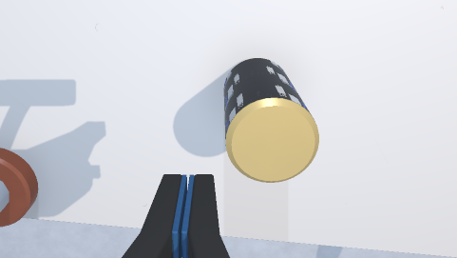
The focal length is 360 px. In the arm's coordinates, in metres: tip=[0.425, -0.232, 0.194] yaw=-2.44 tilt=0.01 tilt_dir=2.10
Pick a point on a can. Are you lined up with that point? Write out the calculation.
Can: at (267, 123)
Going straight down, the gripper lands at: (209, 44)
Offset right in the image ≈ 0.043 m
Offset up in the image ≈ -0.028 m
Image right, in the arm's axes = (cos(yaw), sin(yaw)) = (cos(-2.44), sin(-2.44)) = (-0.764, -0.645)
Image up, in the arm's axes = (-sin(yaw), cos(yaw)) = (0.645, -0.764)
Move = offset right × image right + offset up × image up = 0.043 × (-0.764, -0.645) + (-0.028) × (0.645, -0.764) = (-0.051, -0.006) m
Target = tip + move = (0.425, -0.232) + (-0.051, -0.006) = (0.374, -0.238) m
Distance to move = √((-0.051)² + (-0.006)²) = 0.051 m
Lined up (within 0.02 m)? 0.051 ≥ 0.02, so no
